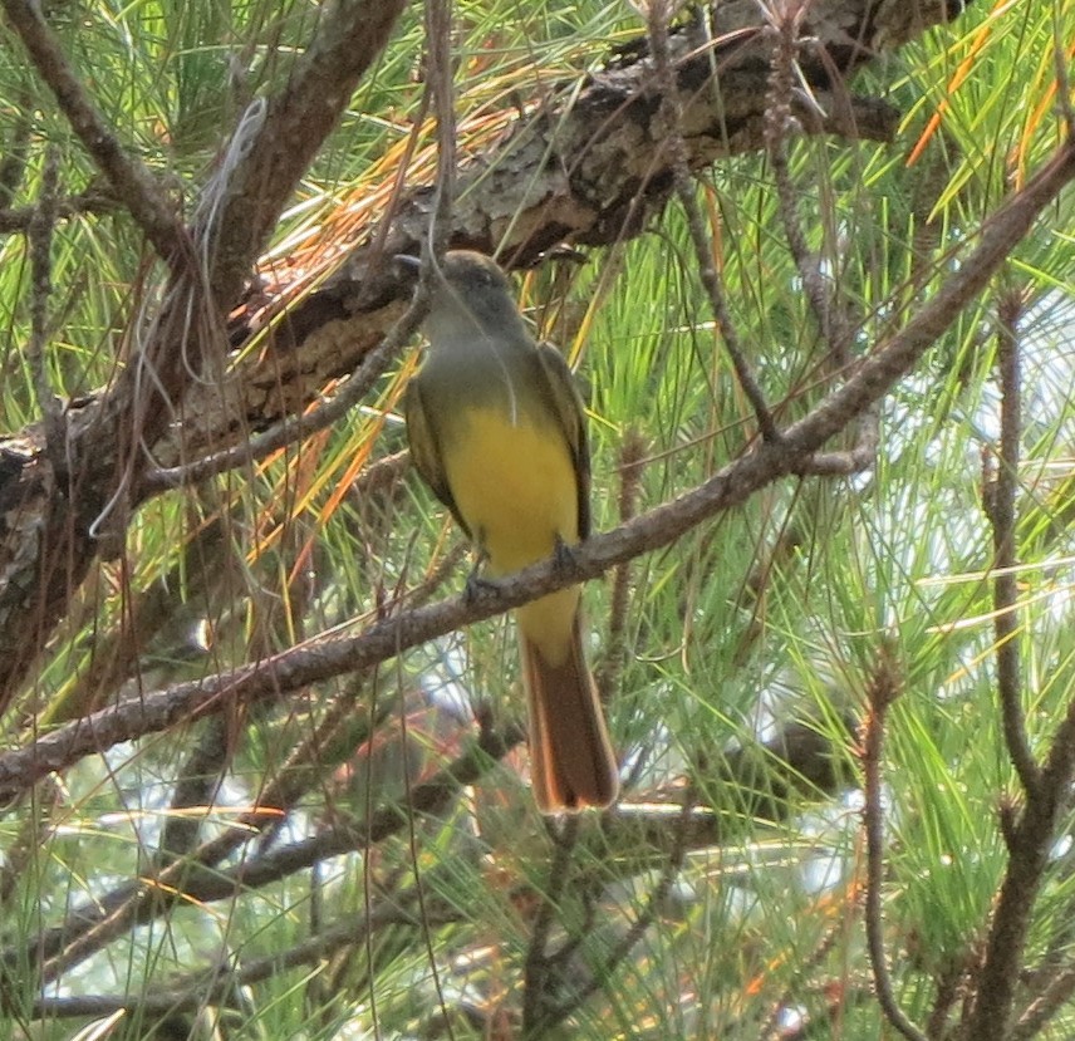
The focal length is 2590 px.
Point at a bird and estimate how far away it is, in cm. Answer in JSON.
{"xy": [516, 499], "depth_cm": 86.0}
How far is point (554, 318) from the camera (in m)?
0.803
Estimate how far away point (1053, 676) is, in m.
0.734
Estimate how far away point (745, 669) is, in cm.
79.5
